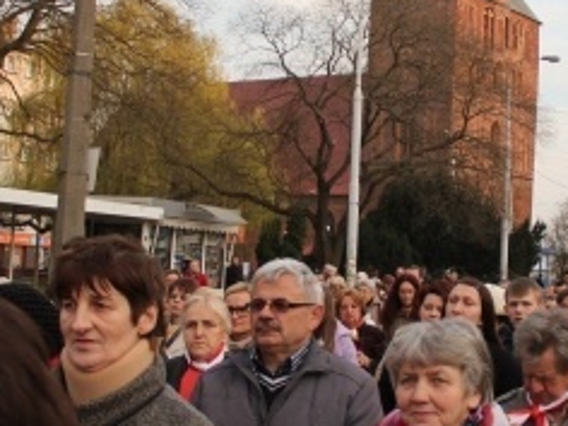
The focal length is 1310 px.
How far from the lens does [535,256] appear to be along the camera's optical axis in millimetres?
63410

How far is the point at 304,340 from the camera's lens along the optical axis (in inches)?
192

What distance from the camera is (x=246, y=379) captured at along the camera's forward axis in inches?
190

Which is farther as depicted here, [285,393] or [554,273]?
[554,273]

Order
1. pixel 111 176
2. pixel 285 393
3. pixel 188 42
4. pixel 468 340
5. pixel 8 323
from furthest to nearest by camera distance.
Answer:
pixel 111 176
pixel 188 42
pixel 285 393
pixel 468 340
pixel 8 323

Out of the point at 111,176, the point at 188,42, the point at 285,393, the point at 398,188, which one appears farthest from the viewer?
the point at 398,188

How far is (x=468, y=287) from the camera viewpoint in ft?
24.7

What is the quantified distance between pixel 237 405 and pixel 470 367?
136 centimetres

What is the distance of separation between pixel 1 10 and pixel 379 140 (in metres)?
25.1

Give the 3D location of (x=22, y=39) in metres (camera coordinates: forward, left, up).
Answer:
(33.65, 6.58, 4.38)

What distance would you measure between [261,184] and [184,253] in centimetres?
2393

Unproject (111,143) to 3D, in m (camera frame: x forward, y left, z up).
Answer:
(35.87, 4.64, 1.89)

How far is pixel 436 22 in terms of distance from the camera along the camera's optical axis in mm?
52994

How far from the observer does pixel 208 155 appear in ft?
170

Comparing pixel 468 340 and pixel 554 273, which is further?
pixel 554 273

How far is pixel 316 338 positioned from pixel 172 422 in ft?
6.02

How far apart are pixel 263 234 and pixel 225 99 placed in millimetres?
9332

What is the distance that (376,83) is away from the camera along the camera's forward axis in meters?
52.2

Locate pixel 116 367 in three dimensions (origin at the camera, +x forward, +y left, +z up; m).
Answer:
(3.37, 0.42, -0.39)

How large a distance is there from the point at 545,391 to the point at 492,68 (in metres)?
50.4

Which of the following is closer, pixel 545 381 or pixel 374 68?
pixel 545 381

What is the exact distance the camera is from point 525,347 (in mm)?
4795

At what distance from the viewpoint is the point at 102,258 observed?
3.58 metres
